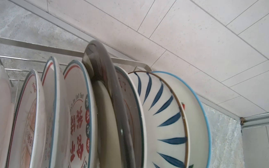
Check which of the red-lettered plate at column 78, row 129 and pixel column 164, row 86 is farther from the camera.
Farther: pixel column 164, row 86

What is the distance between the camera and pixel column 190, row 26?
34.9 centimeters, roughly.

Please determine whether pixel column 202, row 66 is closer to the camera than the blue-striped plate at column 161, row 137. Write 1 for yes and 0 for no.
0

Judging from the image, how far is pixel column 164, row 86 from the blue-striped plate at column 161, row 137?
Looks like 6.7 centimeters.

From where the camera stands, is pixel column 133, row 42 or pixel column 185, row 8 closer?
I'd say pixel column 185, row 8.

Roughly how far is pixel column 183, row 31 from the red-lettered plate at column 78, row 129 in the actual scene?
About 32.2 centimeters apart.

Can you estimate how far pixel column 2, row 8 is from pixel column 185, row 8?
Just about 41.4 centimeters.

Find the real distance, not the image one, between pixel column 133, row 42 and pixel column 190, row 26.
The distance is about 15.2 centimeters.

